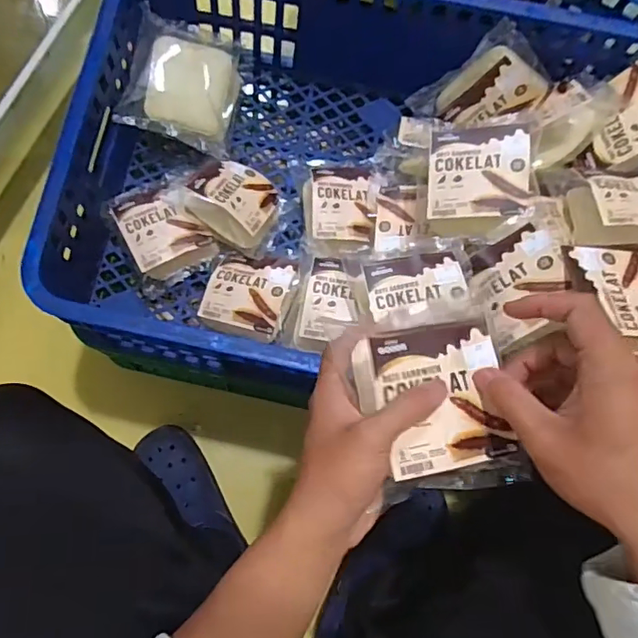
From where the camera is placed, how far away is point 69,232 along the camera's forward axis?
51.9cm

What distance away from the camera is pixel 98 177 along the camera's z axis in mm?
566

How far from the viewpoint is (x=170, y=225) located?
58.4 centimetres

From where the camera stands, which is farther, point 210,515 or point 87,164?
point 210,515

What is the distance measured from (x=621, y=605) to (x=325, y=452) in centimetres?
17.7

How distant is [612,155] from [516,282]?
0.204 metres

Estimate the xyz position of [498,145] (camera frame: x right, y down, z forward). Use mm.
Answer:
(167, -161, 556)

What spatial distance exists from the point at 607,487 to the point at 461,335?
0.390 ft

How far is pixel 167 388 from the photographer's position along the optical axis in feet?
2.346

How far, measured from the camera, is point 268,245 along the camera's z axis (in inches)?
23.62

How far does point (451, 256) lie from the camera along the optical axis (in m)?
0.522

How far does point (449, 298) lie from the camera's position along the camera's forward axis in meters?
0.508

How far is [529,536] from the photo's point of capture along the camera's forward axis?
0.419 meters

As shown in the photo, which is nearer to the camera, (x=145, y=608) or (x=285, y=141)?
(x=145, y=608)

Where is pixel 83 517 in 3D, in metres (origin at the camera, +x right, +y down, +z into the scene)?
(-0.189, 0.159, 0.389)

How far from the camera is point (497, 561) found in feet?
1.379

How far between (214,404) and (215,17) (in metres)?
0.473

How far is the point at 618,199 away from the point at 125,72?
0.510 metres

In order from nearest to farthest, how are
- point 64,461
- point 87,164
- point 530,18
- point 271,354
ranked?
point 64,461
point 271,354
point 87,164
point 530,18

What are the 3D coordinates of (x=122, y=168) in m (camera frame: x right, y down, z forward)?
(-0.232, -0.173, 0.618)

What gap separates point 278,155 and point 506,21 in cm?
26.9

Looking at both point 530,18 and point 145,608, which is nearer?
point 145,608

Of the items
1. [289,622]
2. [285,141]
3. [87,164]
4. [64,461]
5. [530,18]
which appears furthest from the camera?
[285,141]
